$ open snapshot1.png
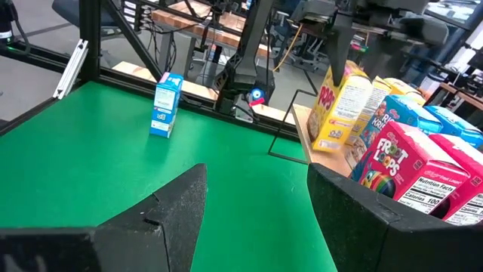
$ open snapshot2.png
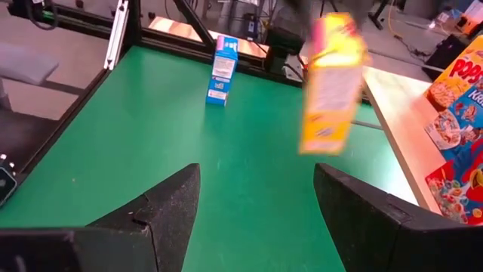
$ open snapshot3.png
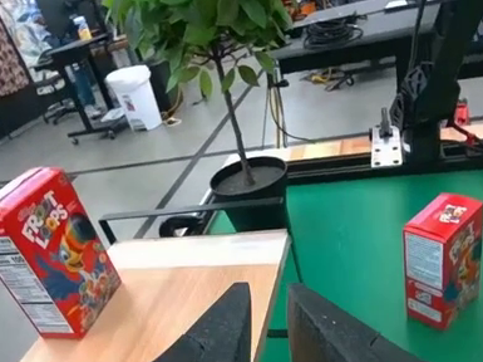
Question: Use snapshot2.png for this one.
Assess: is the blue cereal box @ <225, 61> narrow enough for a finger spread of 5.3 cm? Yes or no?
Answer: Yes

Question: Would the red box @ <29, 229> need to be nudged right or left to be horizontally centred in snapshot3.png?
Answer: Right

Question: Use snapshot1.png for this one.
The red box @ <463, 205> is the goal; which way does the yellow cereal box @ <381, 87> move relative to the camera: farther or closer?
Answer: Closer

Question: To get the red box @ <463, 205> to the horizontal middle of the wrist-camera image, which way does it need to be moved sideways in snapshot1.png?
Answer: Left

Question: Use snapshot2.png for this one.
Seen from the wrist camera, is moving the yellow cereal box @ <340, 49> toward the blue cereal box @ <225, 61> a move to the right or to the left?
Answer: Left

